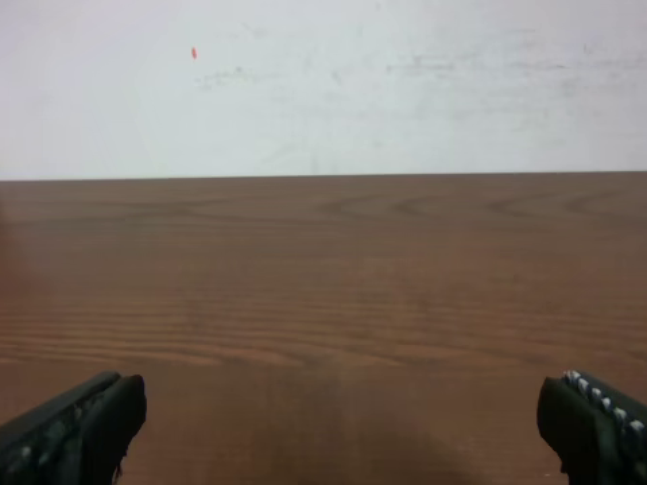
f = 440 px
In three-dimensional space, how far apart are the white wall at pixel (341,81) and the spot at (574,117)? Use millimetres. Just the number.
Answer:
305
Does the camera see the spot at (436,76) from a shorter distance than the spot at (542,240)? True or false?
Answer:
False
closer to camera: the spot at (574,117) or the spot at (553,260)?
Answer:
spot at (553,260)
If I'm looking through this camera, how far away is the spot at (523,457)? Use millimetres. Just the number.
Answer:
251
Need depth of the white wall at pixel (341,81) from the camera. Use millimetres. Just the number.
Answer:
548
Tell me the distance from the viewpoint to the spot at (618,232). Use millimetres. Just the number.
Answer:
449
